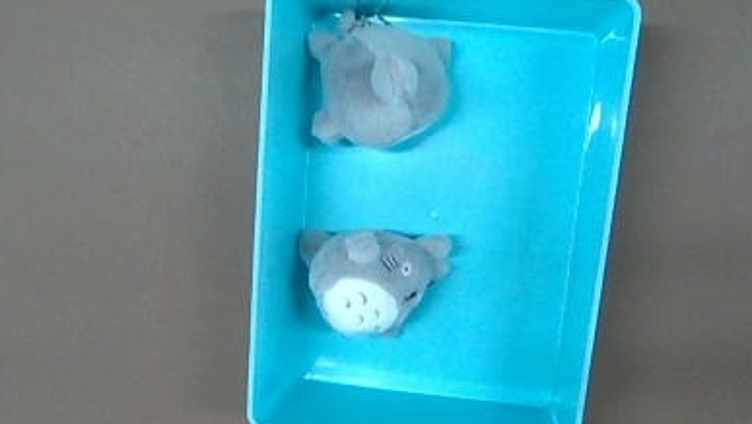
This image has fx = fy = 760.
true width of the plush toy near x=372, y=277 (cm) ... 9.9
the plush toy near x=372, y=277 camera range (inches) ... 21.9
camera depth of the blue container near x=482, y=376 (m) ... 0.638
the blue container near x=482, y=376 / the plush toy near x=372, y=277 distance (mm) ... 145
